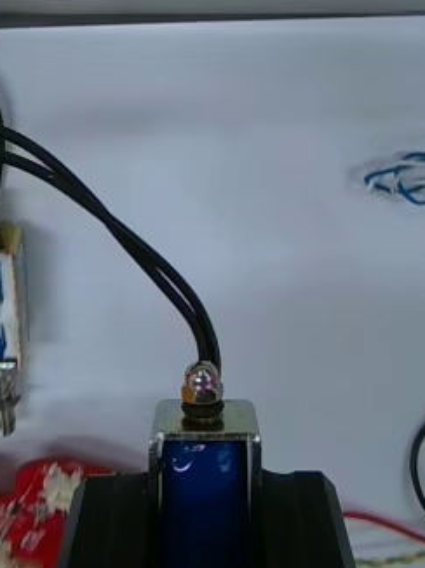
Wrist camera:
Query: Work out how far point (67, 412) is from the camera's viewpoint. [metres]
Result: Its depth is about 0.181 m.
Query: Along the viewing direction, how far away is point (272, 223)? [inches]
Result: Maybe 6.5 in.
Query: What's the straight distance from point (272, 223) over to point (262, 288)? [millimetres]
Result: Approximately 17 mm.
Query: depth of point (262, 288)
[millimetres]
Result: I'd estimate 173 mm.
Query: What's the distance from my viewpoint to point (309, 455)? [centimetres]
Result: Point (309, 455) sits about 20.0 cm away.
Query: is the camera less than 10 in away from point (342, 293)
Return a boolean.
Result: True
